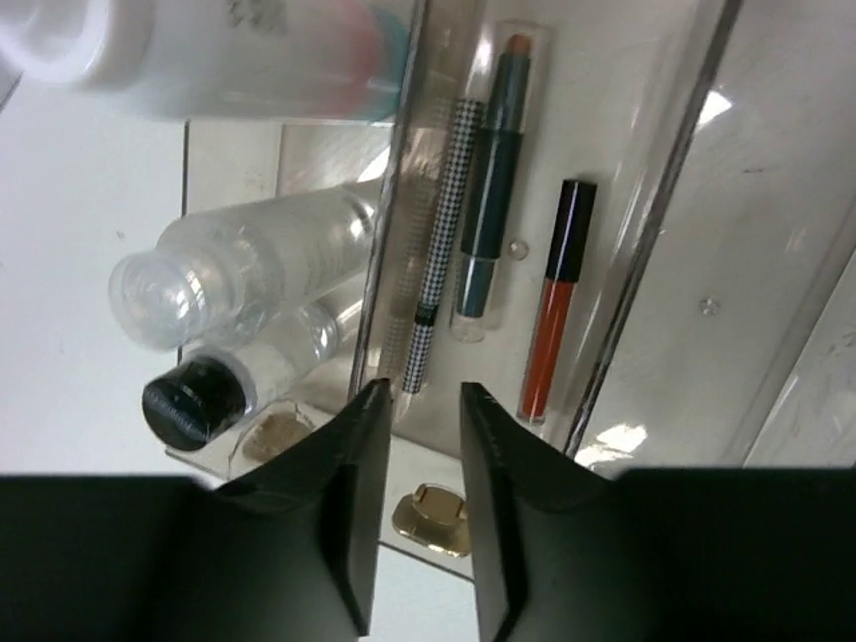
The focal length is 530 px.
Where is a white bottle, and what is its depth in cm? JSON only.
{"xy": [230, 268], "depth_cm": 14.7}
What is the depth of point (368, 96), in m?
0.183
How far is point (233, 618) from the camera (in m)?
0.046
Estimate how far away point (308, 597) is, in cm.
6.1
